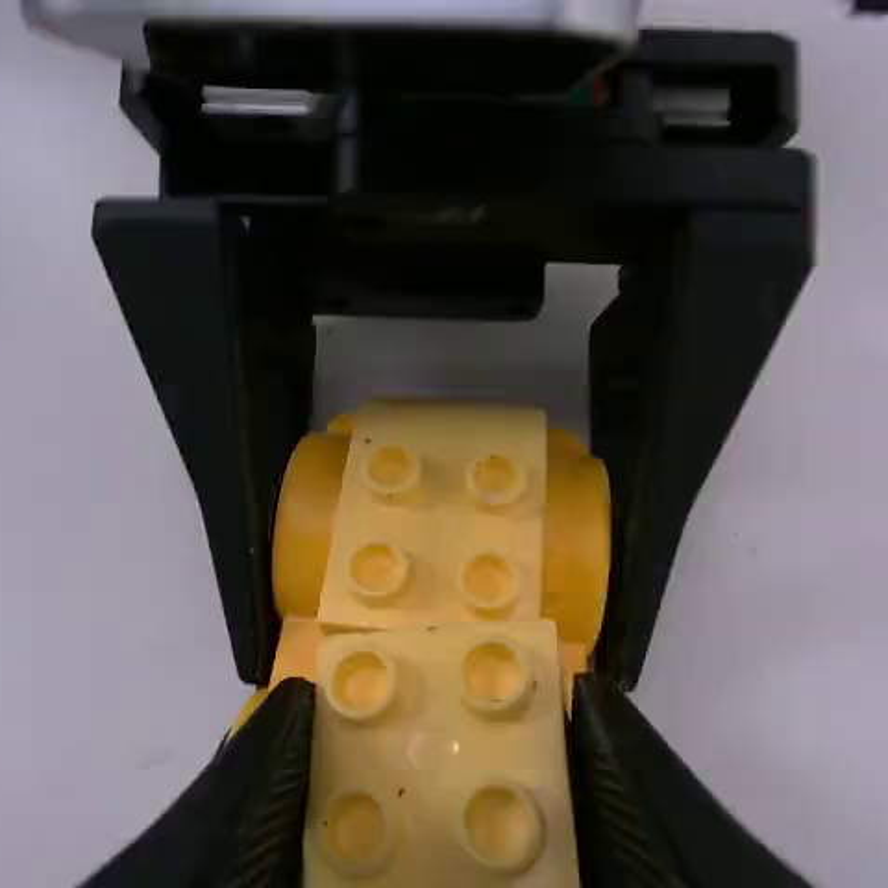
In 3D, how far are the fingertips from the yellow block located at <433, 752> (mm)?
8
